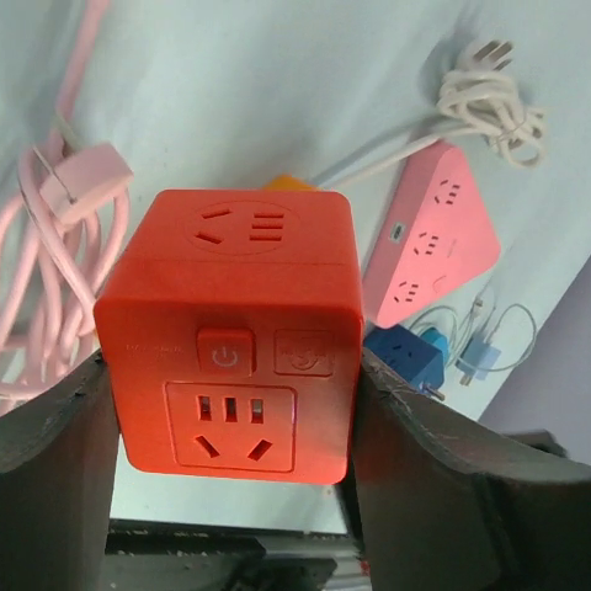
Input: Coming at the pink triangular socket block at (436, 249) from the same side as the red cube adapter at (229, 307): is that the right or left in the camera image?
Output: left
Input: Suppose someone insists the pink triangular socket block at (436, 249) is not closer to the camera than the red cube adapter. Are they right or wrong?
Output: right
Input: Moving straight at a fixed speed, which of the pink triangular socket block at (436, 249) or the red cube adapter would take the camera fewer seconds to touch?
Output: the red cube adapter
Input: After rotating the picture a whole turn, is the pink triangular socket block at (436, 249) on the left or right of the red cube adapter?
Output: right
